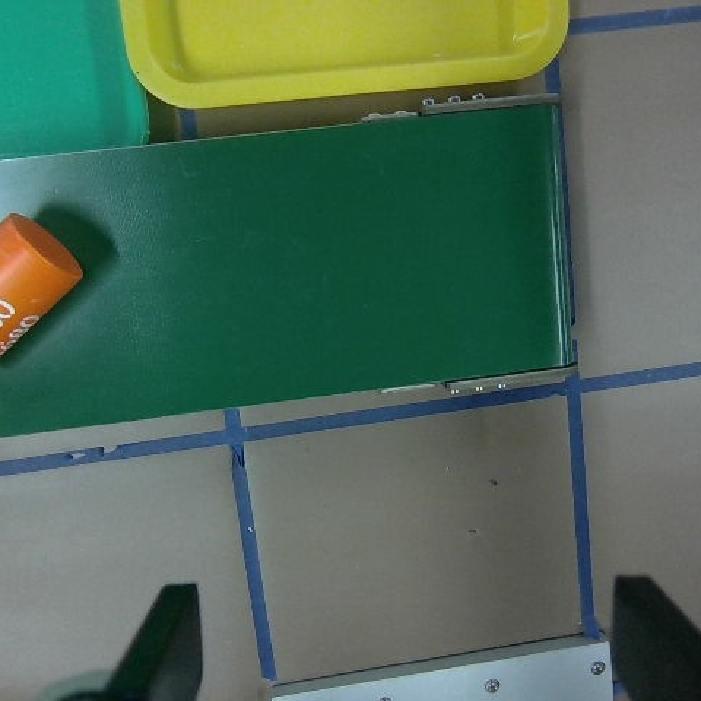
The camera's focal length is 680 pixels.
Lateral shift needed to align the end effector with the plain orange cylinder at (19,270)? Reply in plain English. Around 17.9 centimetres to the left.
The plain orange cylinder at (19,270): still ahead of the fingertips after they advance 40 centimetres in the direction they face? no
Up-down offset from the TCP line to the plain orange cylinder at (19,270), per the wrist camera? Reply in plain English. Shift 7.7 centimetres up to line up.
